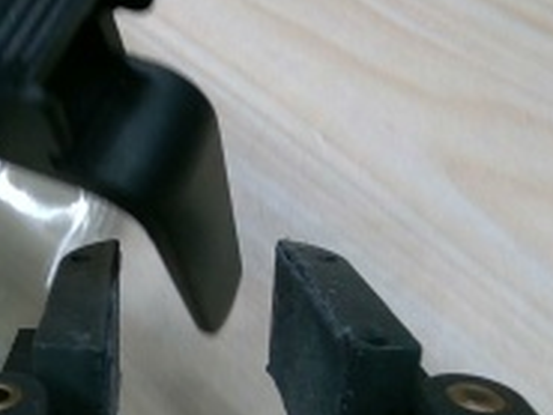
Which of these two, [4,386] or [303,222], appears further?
[303,222]

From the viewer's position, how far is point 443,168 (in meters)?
0.17

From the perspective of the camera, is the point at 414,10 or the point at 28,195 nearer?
the point at 28,195

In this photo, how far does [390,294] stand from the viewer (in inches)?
5.96

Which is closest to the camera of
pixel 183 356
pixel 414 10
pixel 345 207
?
pixel 183 356

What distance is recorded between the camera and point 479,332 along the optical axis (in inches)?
5.88

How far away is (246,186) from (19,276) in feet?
0.19

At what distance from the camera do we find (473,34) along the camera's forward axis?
188 mm

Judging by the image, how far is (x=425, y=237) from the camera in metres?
0.16

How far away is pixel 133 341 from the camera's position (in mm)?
140

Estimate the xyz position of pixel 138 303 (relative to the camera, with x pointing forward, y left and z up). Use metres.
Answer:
(0.144, 0.031, -0.022)

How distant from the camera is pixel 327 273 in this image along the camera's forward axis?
9.4 centimetres

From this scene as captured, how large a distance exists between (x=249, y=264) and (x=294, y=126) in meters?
0.04

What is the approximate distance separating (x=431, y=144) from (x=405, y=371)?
103 mm

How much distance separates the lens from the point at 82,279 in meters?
0.09

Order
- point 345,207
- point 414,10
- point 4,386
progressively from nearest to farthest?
point 4,386 < point 345,207 < point 414,10

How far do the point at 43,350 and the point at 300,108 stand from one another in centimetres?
11.8

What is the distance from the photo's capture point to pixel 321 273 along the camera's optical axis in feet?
0.31

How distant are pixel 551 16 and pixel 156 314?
13.2cm

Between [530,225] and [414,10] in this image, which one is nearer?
[530,225]

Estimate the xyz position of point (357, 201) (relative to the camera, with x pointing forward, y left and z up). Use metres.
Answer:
(0.162, -0.018, 0.001)

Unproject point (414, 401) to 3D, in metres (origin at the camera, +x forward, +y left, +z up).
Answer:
(0.076, -0.015, -0.022)

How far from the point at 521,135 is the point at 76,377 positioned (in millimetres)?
138
